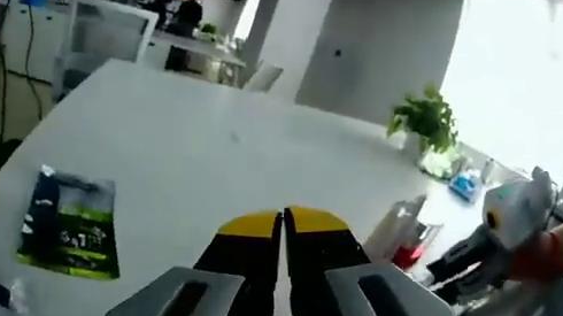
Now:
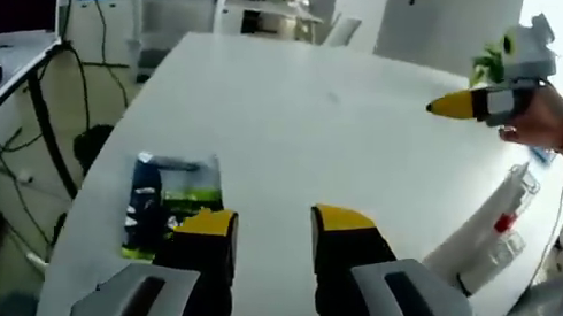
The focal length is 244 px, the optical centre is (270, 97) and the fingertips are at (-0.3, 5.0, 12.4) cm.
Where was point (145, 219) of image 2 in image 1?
[40, 229]
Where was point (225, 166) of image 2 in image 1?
[121, 190]
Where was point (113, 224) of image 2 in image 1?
[11, 230]
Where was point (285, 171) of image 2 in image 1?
[180, 201]
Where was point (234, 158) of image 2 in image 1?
[131, 184]
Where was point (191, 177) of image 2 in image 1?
[87, 197]
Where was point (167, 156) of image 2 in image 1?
[68, 173]
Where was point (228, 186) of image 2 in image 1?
[119, 210]
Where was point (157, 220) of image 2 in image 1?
[52, 231]
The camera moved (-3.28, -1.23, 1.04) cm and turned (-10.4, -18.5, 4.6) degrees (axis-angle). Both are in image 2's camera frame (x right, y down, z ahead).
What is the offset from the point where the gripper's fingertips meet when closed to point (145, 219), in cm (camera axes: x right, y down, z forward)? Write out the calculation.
Match in image 1: (40, 229)
Lens distortion: too large to triangulate
Depth by eye ≈ 21.9 cm
Right of the camera ≈ -13.7 cm
Down from the camera ≈ 13.5 cm
Offset = (right, down, depth) - fingertips = (-13.7, 13.5, 21.9) - (-0.3, 5.0, 12.4) = (-13.4, 8.5, 9.5) cm
Would the fingertips close on that exact spot? no
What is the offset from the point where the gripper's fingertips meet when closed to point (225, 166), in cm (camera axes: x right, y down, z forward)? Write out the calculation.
Match in image 1: (121, 190)
Lens distortion: too large to triangulate
Depth by eye ≈ 32.8 cm
Right of the camera ≈ -6.2 cm
Down from the camera ≈ 9.6 cm
Offset = (right, down, depth) - fingertips = (-6.2, 9.6, 32.8) - (-0.3, 5.0, 12.4) = (-5.9, 4.6, 20.4) cm
Would the fingertips close on that exact spot? no
